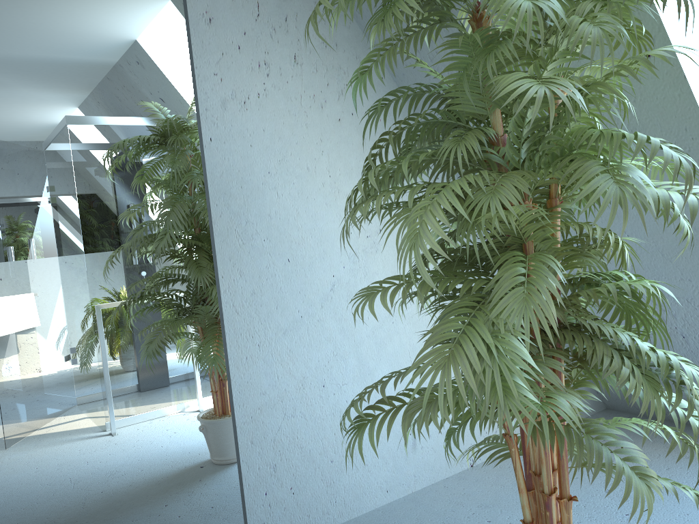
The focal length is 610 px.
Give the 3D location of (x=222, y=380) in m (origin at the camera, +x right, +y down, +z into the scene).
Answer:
(-0.46, 0.43, 2.18)

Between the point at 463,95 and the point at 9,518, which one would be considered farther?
the point at 9,518

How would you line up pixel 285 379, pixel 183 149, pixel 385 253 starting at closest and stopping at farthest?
pixel 183 149, pixel 285 379, pixel 385 253

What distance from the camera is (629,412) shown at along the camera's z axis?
3354 mm

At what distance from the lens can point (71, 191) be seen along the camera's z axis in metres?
1.90

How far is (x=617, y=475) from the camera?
4.14 ft

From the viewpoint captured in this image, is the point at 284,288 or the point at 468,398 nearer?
the point at 468,398

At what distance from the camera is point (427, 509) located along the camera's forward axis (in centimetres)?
248

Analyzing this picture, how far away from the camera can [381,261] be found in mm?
2572

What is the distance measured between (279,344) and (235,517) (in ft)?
2.09

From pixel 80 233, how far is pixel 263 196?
653mm

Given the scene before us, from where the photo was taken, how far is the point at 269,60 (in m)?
2.29

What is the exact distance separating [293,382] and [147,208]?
845 mm

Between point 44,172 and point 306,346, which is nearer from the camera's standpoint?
point 44,172

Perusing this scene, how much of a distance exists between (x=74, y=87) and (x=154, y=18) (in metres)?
0.38

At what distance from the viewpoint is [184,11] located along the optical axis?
2.12 m

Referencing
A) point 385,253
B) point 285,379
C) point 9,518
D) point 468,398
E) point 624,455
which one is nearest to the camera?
point 468,398

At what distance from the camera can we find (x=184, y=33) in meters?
2.12

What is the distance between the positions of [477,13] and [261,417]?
155 centimetres

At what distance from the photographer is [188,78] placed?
2.13 meters

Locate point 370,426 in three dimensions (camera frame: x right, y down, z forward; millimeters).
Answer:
(49, 386, 1424)

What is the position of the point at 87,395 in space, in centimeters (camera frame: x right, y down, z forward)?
(-83, 42, 192)

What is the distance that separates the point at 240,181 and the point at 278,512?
1243mm
